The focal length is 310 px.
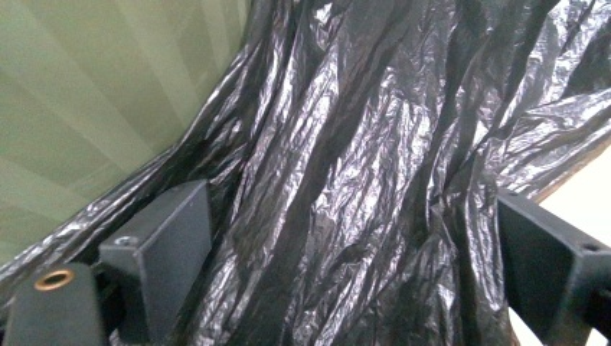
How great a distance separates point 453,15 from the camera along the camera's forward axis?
0.138 metres

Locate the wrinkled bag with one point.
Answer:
[360, 179]
